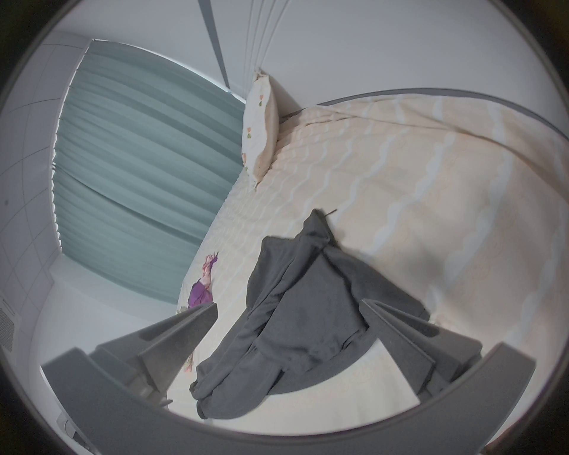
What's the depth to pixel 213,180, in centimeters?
around 144.8 cm

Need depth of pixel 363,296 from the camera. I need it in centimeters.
around 12.8 cm

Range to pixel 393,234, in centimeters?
around 13.9 cm

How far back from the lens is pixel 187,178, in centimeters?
around 134.6 cm

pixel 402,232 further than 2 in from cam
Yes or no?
yes

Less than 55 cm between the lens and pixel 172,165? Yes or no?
no

